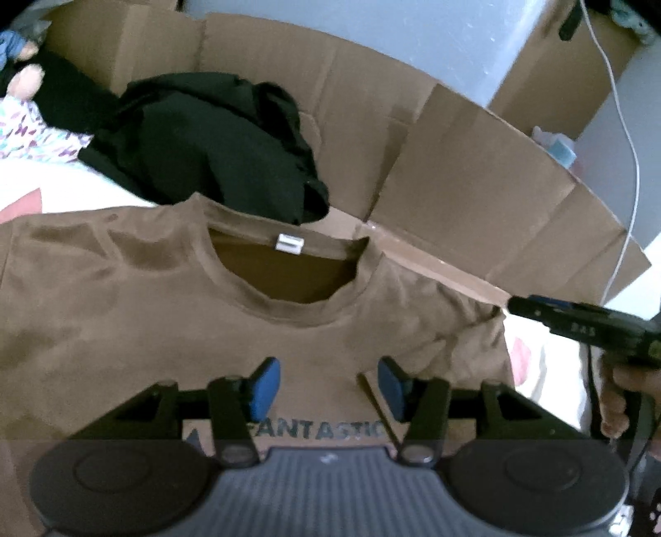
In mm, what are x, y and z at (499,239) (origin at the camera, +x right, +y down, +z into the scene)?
(224, -68, 359)

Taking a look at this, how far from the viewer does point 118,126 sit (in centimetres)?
25.3

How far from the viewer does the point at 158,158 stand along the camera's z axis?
248mm

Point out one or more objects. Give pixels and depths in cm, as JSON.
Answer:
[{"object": "brown T-shirt", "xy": [123, 298], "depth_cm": 21.2}, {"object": "crumpled black garment", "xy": [206, 144], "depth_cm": 25.4}]

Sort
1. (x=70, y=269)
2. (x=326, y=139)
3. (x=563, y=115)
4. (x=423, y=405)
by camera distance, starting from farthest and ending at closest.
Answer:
(x=563, y=115) > (x=326, y=139) > (x=70, y=269) > (x=423, y=405)

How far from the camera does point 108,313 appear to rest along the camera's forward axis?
0.644 ft

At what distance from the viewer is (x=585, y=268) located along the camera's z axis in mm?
340

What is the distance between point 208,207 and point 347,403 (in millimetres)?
213

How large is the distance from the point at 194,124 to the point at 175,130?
0.02 m

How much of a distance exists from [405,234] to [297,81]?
0.24 meters

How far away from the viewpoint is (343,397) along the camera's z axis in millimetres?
241

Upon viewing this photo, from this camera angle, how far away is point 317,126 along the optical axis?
0.33 meters

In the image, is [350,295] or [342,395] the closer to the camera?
[342,395]

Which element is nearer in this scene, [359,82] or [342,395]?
[342,395]

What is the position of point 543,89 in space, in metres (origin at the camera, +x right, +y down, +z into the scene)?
(0.442, -0.418, 0.416)

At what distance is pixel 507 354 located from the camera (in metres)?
0.31

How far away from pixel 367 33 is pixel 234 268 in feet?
0.99

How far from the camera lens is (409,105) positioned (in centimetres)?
28.8
